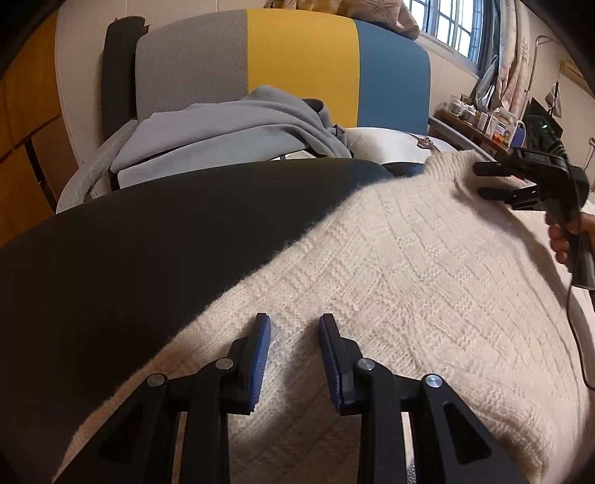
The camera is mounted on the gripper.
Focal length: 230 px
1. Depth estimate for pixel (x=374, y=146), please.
Roughly 0.56 metres.
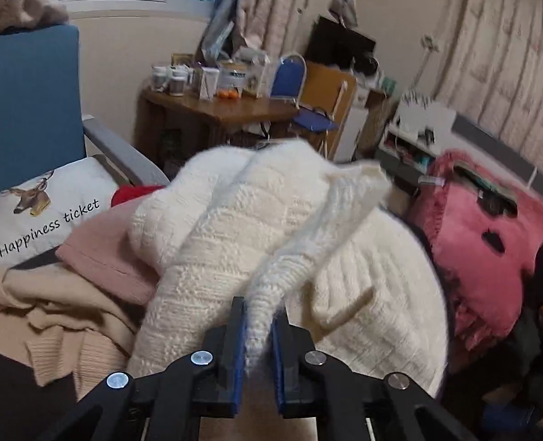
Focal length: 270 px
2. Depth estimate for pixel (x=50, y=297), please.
Roughly 0.21 metres.
